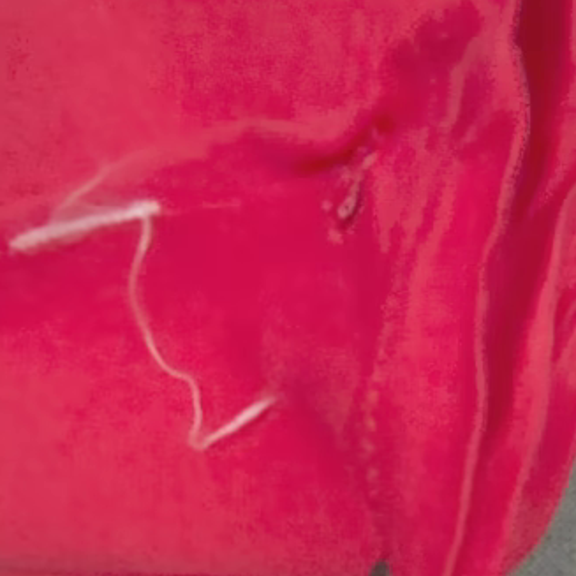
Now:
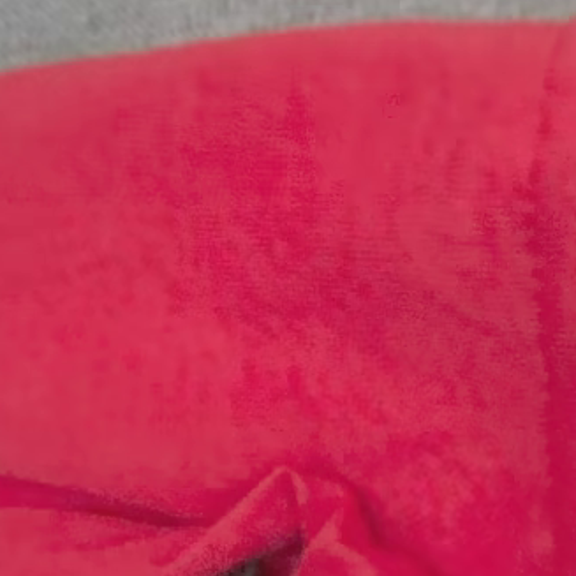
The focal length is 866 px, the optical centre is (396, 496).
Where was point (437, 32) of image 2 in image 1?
out of view
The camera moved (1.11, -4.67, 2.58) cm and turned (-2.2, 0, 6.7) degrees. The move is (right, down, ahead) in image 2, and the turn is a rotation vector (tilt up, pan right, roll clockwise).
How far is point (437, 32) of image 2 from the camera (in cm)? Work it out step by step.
Match in image 1: out of view, so can't triangulate
Depth ≈ 8.5 cm
